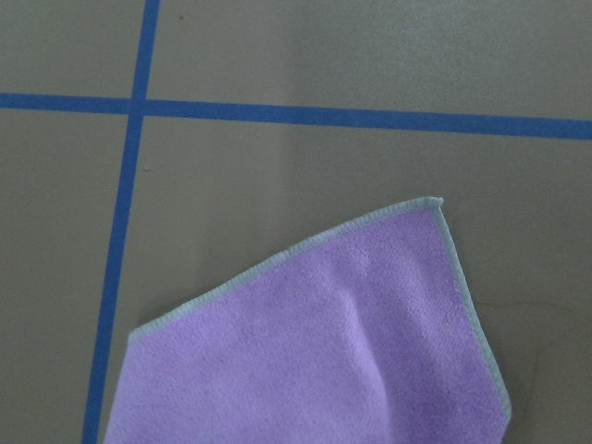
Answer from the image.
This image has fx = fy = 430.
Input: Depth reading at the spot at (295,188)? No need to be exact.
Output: approx. 241 millimetres
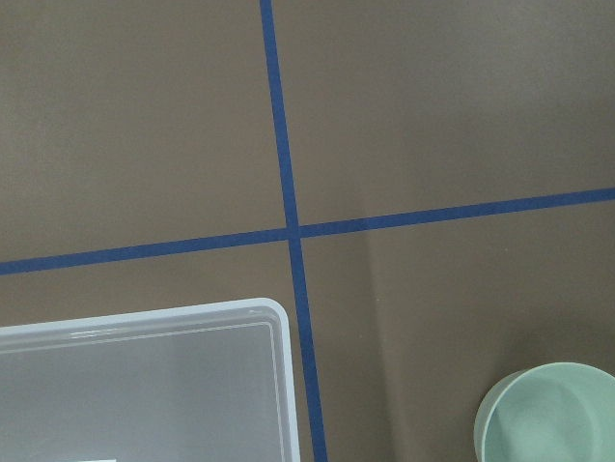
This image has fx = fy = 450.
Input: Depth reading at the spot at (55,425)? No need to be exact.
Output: approx. 329 millimetres
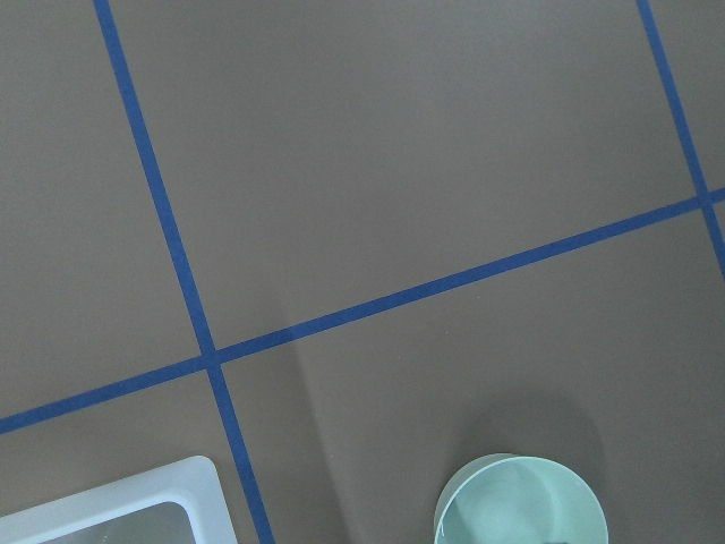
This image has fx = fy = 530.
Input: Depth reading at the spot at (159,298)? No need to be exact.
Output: approx. 365 millimetres
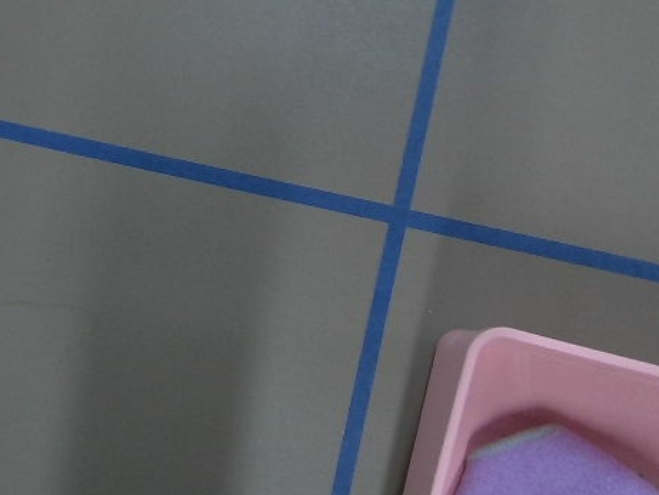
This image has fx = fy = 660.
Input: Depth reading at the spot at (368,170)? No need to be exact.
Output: approx. 379 millimetres
